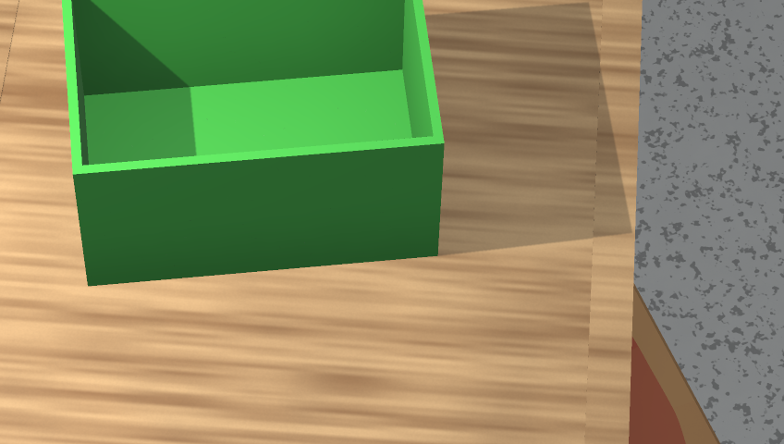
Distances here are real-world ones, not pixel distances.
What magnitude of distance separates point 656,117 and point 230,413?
4.335 ft

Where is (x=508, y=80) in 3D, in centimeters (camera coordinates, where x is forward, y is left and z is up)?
(109.4, -4.5, 5.5)

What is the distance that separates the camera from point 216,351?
3.359 ft

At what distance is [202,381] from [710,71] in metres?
1.357

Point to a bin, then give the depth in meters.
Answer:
(250,103), 1.082 meters

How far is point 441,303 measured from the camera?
103.7cm

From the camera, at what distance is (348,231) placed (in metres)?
1.028

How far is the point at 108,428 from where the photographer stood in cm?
100.5

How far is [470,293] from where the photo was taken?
1.039 meters

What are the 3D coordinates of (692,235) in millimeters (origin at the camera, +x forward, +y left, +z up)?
(2230, -238, -11)

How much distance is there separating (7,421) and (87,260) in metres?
0.065

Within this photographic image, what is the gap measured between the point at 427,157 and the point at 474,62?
0.372 ft

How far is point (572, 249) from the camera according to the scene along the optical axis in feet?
3.449

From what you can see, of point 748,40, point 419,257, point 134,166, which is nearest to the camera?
point 134,166

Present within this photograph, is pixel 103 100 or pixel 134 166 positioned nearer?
pixel 134 166

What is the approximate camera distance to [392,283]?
104.1 centimetres

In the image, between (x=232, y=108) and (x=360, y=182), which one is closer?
(x=360, y=182)

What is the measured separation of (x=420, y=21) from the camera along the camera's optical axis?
1.017 meters
